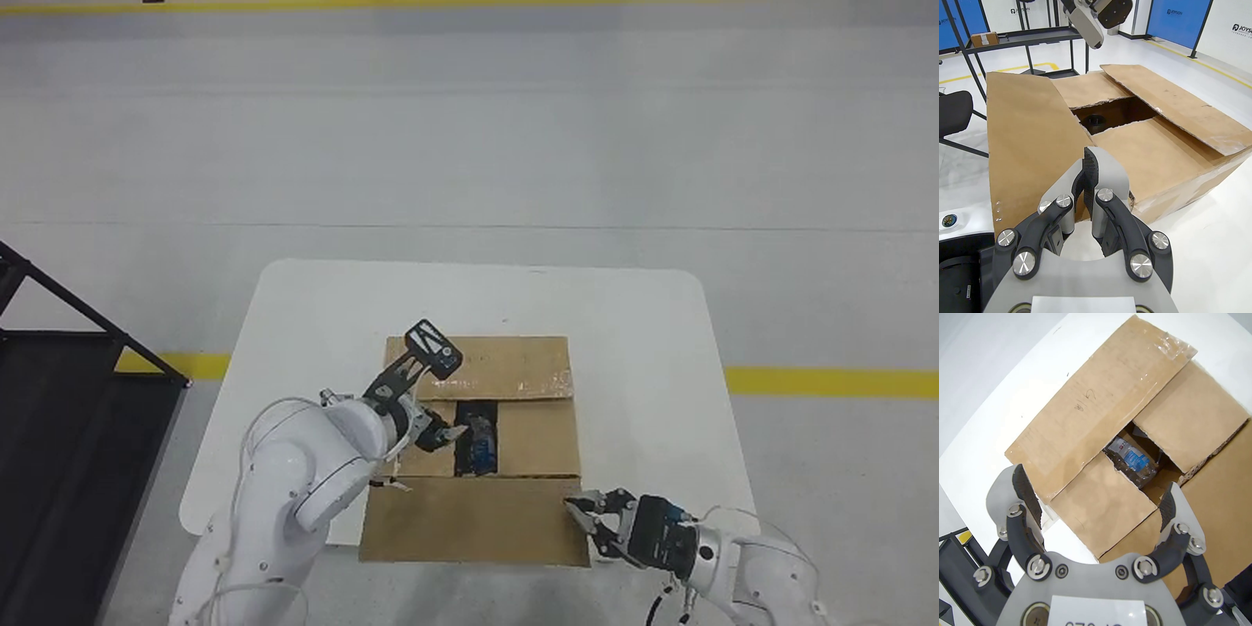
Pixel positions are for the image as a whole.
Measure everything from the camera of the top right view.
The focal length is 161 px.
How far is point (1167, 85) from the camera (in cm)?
31.5
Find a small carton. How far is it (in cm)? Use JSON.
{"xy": [983, 38], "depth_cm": 93.4}
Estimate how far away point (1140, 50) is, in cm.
296.8
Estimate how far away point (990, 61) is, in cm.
266.8
